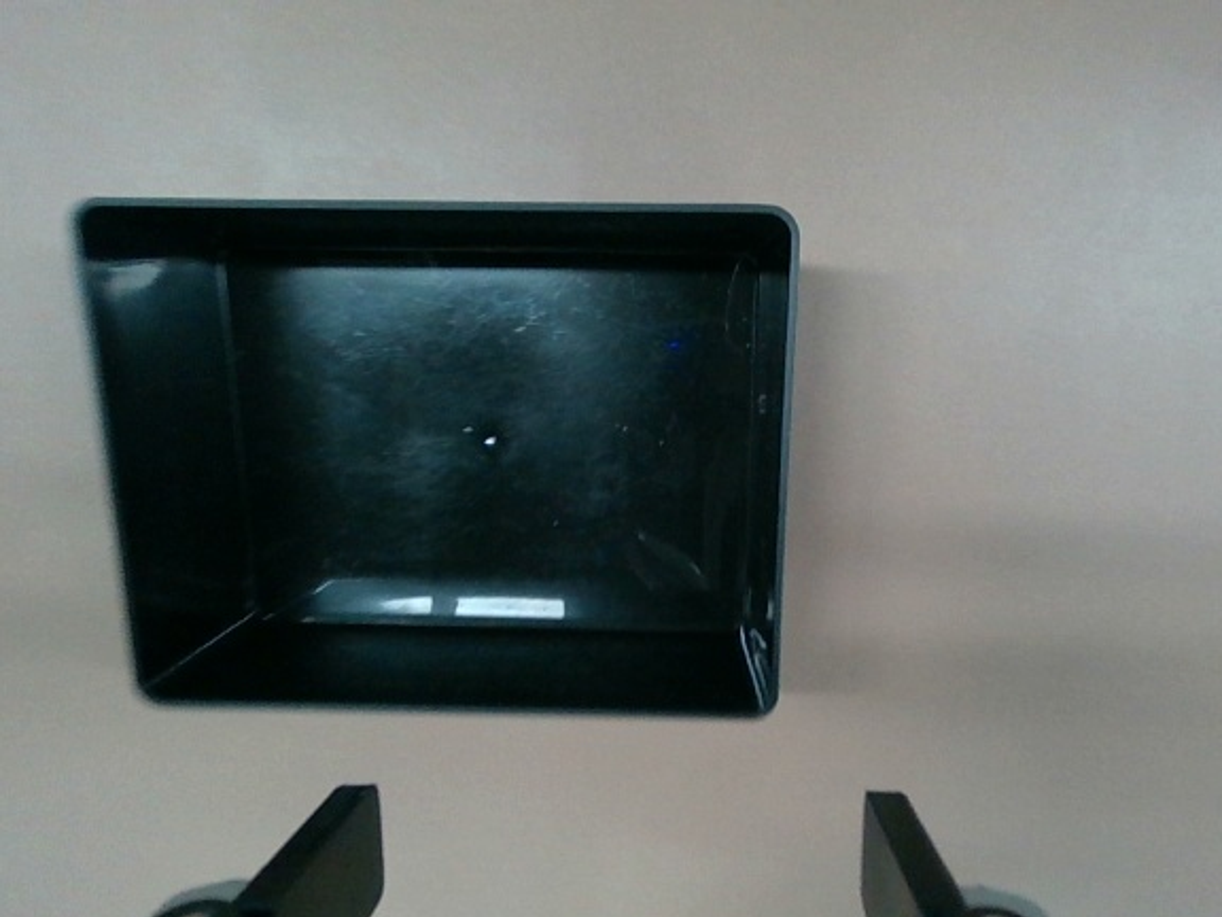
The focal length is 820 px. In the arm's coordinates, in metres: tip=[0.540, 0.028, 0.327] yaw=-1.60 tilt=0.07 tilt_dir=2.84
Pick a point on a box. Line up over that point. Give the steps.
Box: at (179, 465)
Spot straight below the gripper: (671, 511)
Offset right in the picture ≈ -0.261 m
Offset up in the picture ≈ 0.036 m
Picture right, in the arm's axes = (cos(yaw), sin(yaw)) = (cos(-1.60), sin(-1.60)) = (-0.029, -1.000)
Picture up, in the arm's axes = (-sin(yaw), cos(yaw)) = (1.000, -0.029)
Move = offset right × picture right + offset up × picture up = -0.261 × (-0.029, -1.000) + 0.036 × (1.000, -0.029) = (0.044, 0.260) m
Target = tip + move = (0.540, 0.028) + (0.044, 0.260) = (0.584, 0.288) m
Distance to move = √(0.044² + 0.260²) = 0.264 m
Lined up to begin with (within 0.02 m)? 0.264 ≥ 0.02, so no
